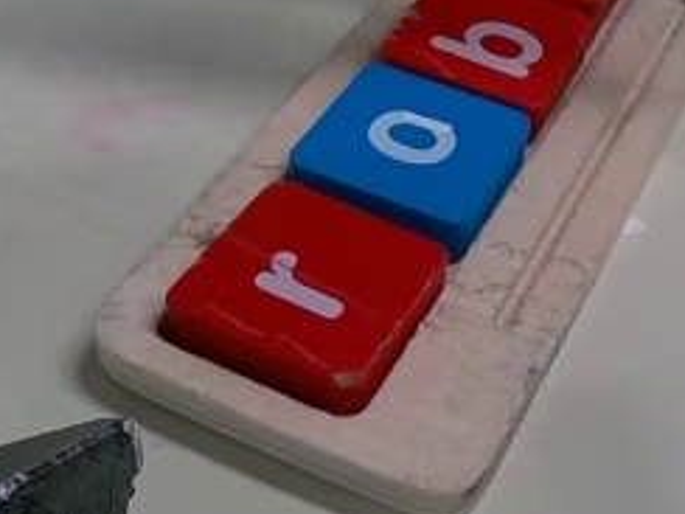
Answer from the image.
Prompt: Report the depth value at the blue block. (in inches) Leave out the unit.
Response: 7

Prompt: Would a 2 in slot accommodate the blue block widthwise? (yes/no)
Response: yes

